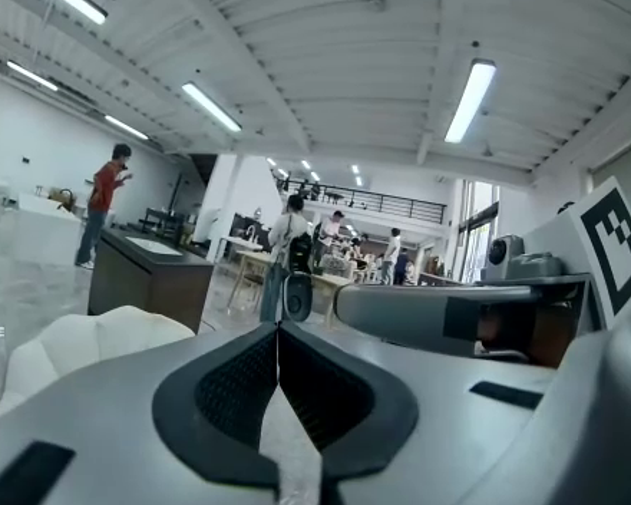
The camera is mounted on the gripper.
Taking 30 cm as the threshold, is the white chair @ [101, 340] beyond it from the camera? yes
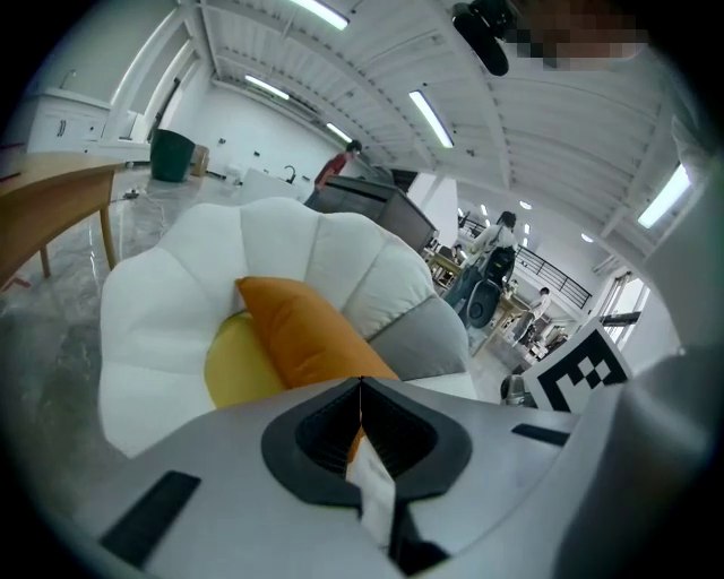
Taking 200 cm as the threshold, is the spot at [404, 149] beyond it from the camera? yes
